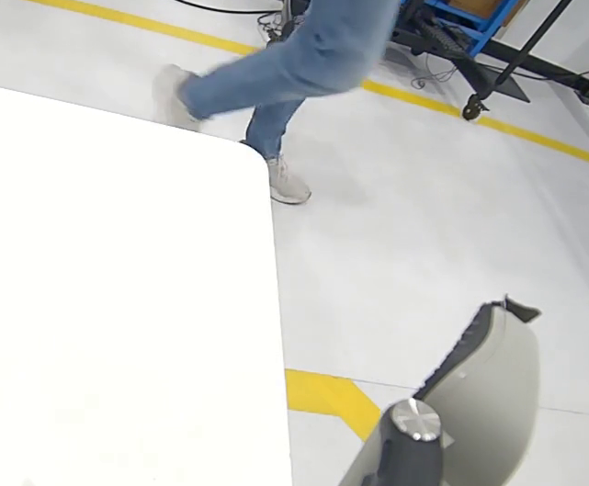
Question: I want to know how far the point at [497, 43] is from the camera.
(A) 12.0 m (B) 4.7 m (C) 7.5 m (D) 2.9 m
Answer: D

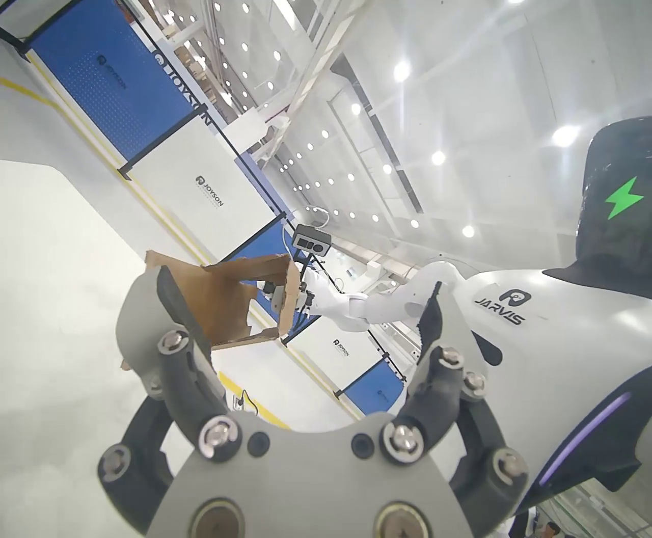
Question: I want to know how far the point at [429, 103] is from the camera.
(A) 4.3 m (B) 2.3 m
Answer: A

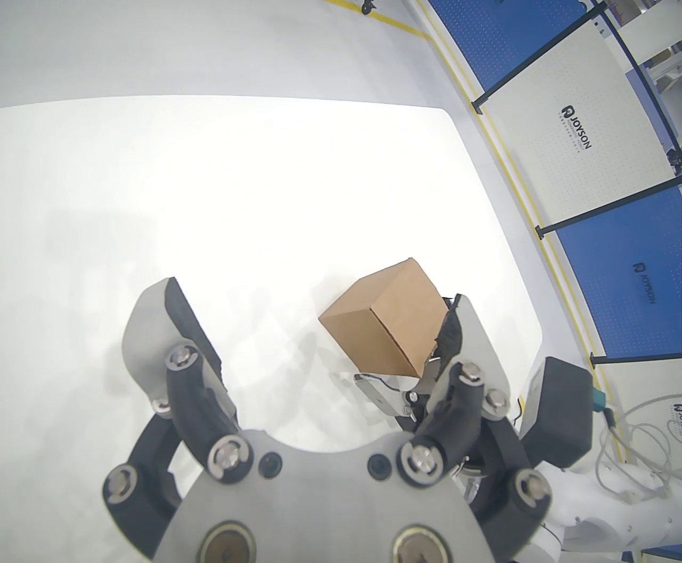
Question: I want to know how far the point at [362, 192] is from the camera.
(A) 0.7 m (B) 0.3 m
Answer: B

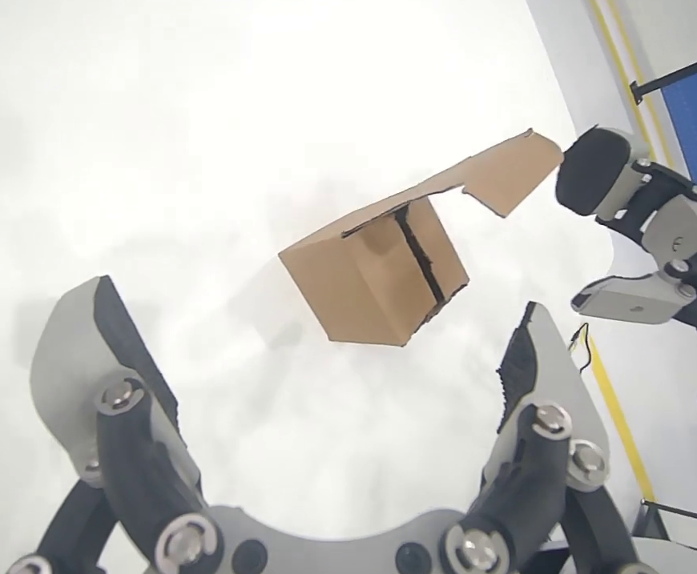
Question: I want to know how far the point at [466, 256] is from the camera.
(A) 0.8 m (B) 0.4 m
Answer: B

